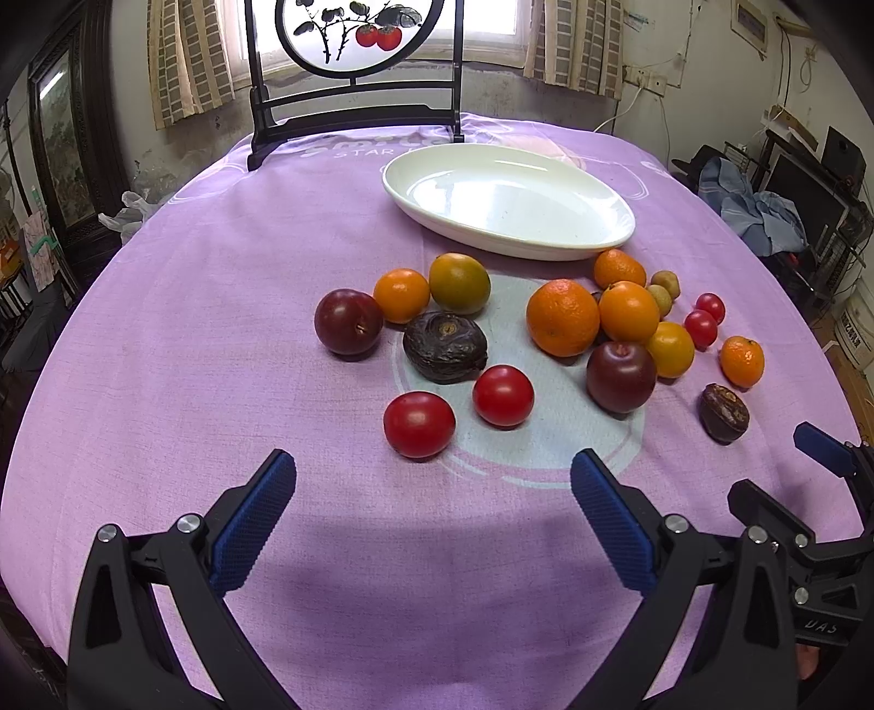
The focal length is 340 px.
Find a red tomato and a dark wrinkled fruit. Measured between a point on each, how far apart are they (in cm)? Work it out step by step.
Red tomato: at (502, 390), depth: about 15.6 cm
Dark wrinkled fruit: at (444, 346), depth: about 17.6 cm
Gap across the image: about 3.4 cm
Depth gap = 17.6 - 15.6 = 2.0 cm
Straight-line distance = sqrt(gap across the image^2 + depth gap^2) = sqrt(3.4^2 + 2.0^2) = 3.9 cm
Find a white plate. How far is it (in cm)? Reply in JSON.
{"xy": [492, 198], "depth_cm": 31.9}
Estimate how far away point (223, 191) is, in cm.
35.8
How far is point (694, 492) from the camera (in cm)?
13.6
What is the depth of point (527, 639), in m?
0.102
